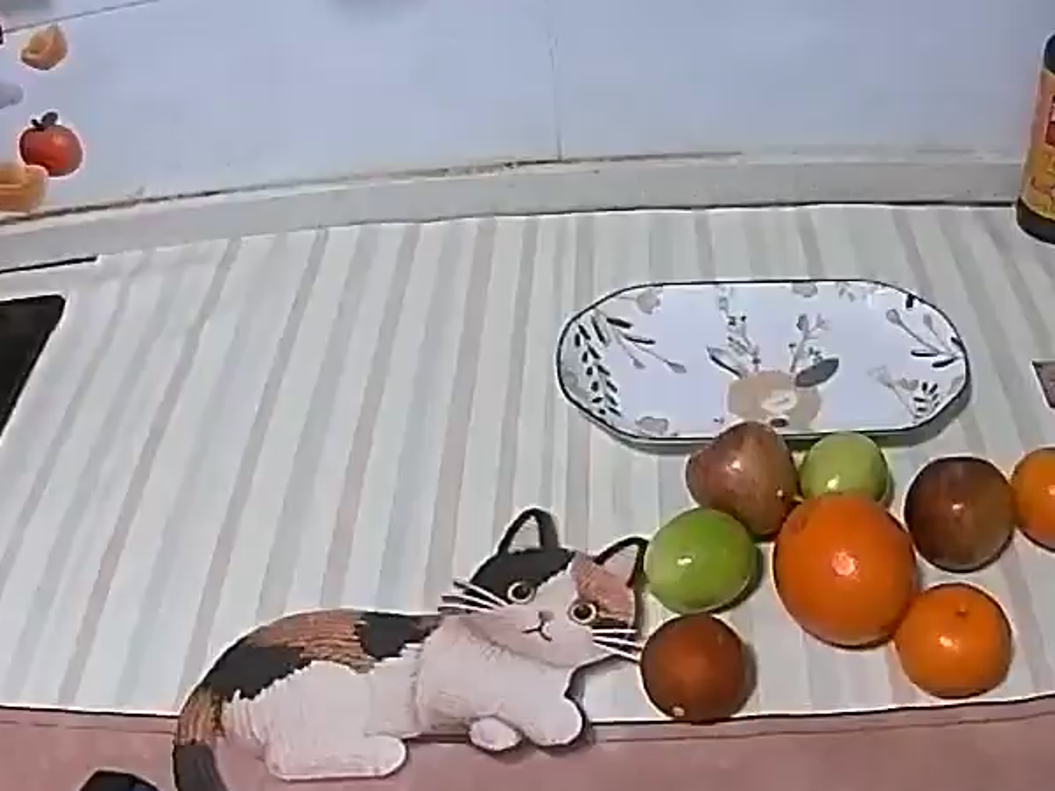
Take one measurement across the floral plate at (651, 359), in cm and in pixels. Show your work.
Actual size: about 27.5 cm
Edge pixels: (558, 365), (965, 356)
Apparent size = sqrt((965 - 558)^2 + (365 - 356)^2) = 407 px
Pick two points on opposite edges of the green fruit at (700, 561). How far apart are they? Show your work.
Actual size: about 6.1 cm
Edge pixels: (655, 598), (743, 528)
Apparent size = sqrt((743 - 655)^2 + (598 - 528)^2) = 112 px
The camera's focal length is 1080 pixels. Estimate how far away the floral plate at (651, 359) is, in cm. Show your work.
Depth = focal length * actual size / apparent size = 1080 * 27.5 / 407 = 73.0 cm
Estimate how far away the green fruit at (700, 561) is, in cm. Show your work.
Depth = focal length * actual size / apparent size = 1080 * 6.1 / 112 = 58.8 cm
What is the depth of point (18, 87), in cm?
76.3
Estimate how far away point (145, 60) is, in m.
0.76
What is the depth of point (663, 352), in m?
0.74
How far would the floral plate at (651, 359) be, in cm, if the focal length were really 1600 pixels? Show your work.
Depth = focal length * actual size / apparent size = 1600 * 27.5 / 407 = 108.1 cm
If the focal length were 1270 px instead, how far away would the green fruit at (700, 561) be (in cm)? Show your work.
Depth = focal length * actual size / apparent size = 1270 * 6.1 / 112 = 69.2 cm
